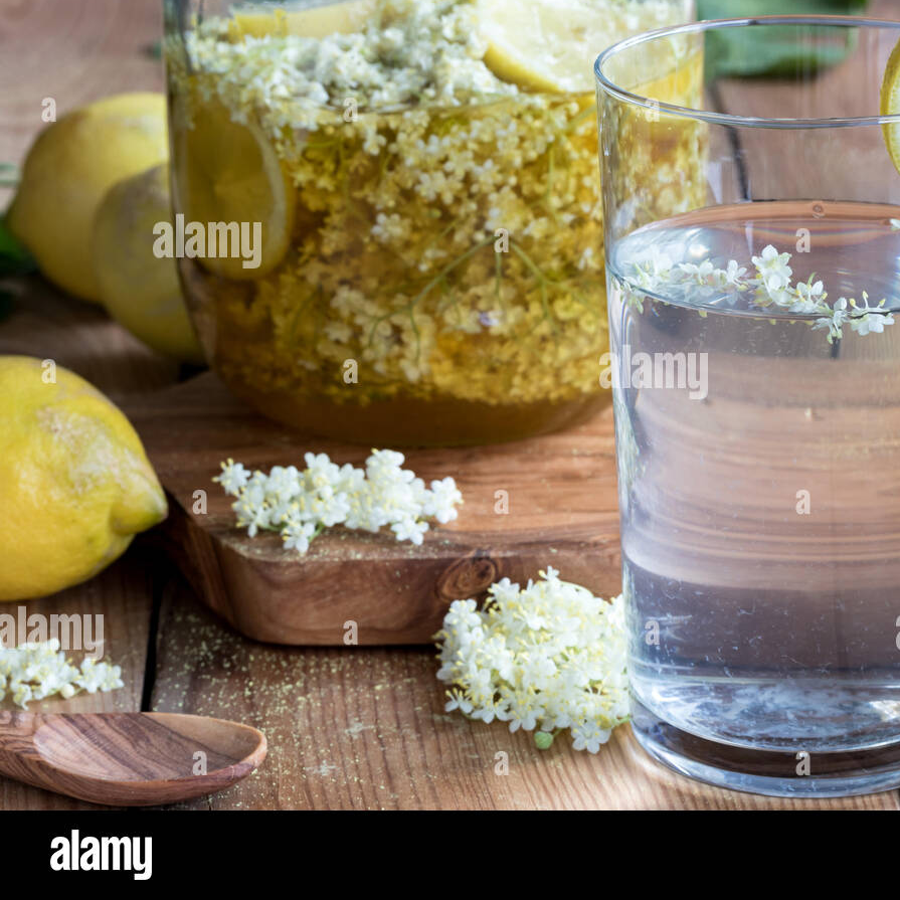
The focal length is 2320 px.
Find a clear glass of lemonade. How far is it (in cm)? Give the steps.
Location: (798, 409)
Opposite edges: (772, 22), (825, 791)
Size in the image = sqrt((825 - 772)^2 + (791 - 22)^2) = 771 px
Actual size: about 13.3 cm
Distance = focal length * actual size / size in the image = 2320 * 13.3 / 771 = 40.0 cm
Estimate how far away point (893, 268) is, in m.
0.397
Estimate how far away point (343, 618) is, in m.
0.458
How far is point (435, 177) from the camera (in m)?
0.466
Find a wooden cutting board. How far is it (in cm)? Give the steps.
Location: (366, 565)
Opposite edges: (170, 514), (617, 538)
Size in the image = sqrt((617 - 170)^2 + (538 - 514)^2) = 448 px
Actual size: about 9.0 cm
Distance = focal length * actual size / size in the image = 2320 * 9.0 / 448 = 46.6 cm
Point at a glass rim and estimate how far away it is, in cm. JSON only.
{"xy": [785, 121], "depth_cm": 37.6}
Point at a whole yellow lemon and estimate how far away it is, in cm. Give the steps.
Location: (140, 267)
Opposite edges: (122, 181), (164, 353)
Size in the image = sqrt((164 - 122)^2 + (353 - 181)^2) = 177 px
Actual size: about 4.2 cm
Distance = focal length * actual size / size in the image = 2320 * 4.2 / 177 = 55.1 cm
